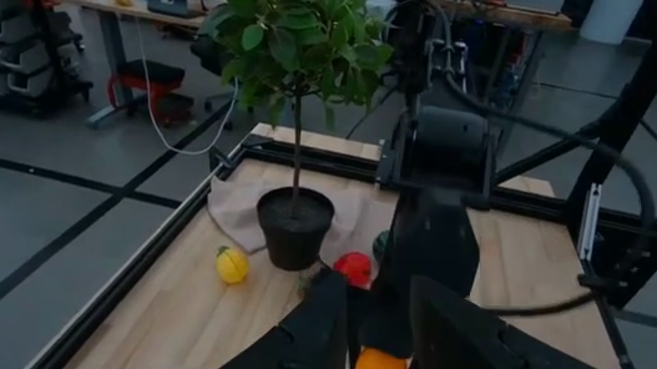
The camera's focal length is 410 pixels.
**Question:** Fingertips to the potted plant: how far in centimetres?
**Answer:** 37.2

